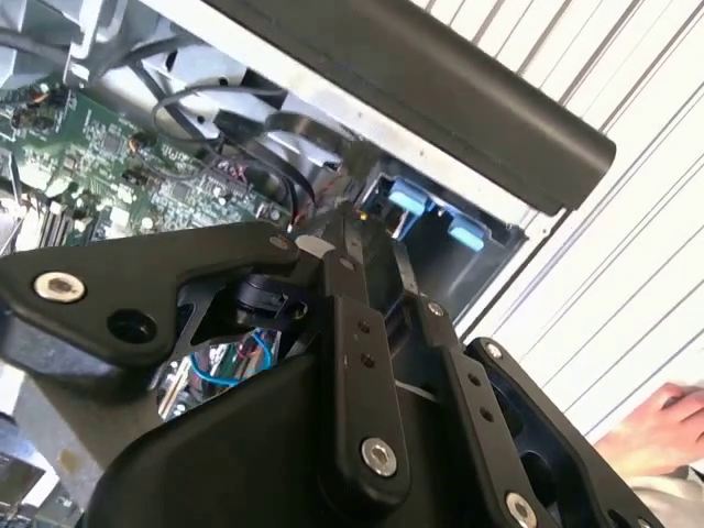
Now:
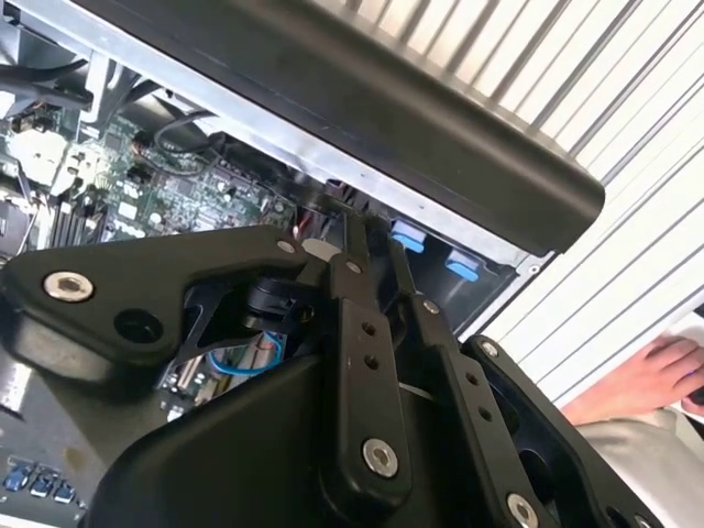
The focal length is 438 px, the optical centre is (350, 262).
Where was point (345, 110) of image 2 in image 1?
[344, 41]
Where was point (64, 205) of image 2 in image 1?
[54, 204]
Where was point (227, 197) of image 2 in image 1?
[222, 201]
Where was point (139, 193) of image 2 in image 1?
[133, 197]
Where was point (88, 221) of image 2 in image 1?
[77, 223]
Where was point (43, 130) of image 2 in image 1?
[43, 128]
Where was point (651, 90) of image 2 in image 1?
[647, 101]
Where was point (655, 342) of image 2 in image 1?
[669, 391]
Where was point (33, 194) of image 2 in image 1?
[24, 196]
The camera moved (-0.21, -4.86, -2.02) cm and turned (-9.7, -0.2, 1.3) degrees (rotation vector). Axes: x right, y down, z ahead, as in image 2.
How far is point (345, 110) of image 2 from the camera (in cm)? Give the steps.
In image 1: (344, 41)
Lens distortion: small
Without the rotation = (344, 41) rotated by (9.7, 0.2, -1.3) degrees = (338, -62)
Parallax in y = -62 - 110 = -172 px
Pixels from centre = -62 - 262 = -324 px
Depth = (focal length × move down - pixels from centre × move ahead) / parallax = (438 × (-4.86) - (-324) × (-2.02)) / (-172) = (-2128.68 - 654.48) / (-172) = -2783.16 / (-172) = 16.2 cm
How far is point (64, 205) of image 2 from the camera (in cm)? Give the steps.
In image 1: (54, 204)
Lens distortion: small
Without the rotation = (54, 204) rotated by (9.7, 0.2, -1.3) degrees = (43, 133)
Parallax in y = 133 - 205 = -72 px
Pixels from centre = 133 - 262 = -129 px
Depth = (focal length × move down - pixels from centre × move ahead) / parallax = (438 × (-4.86) - (-129) × (-2.02)) / (-72) = (-2128.68 - 260.58) / (-72) = -2389.26 / (-72) = 33.2 cm
